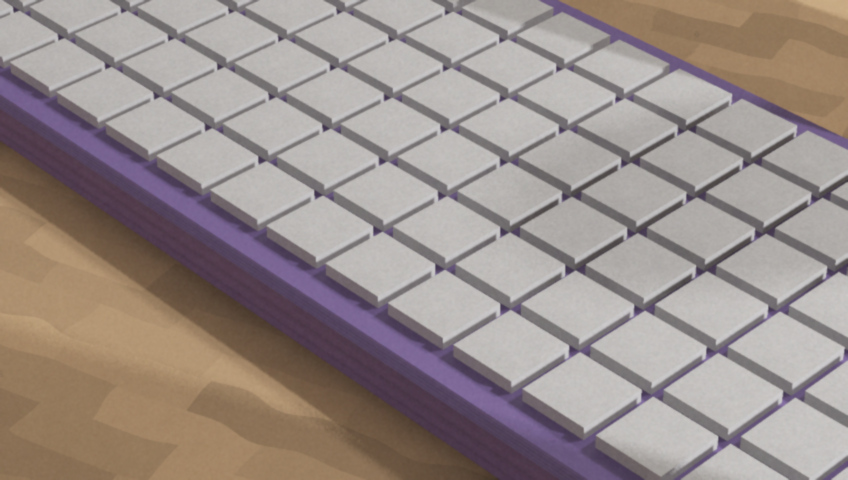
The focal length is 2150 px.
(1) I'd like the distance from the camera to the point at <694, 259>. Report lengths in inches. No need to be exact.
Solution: 18
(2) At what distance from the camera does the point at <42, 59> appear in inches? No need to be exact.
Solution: 20
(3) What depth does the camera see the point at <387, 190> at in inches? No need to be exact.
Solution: 18
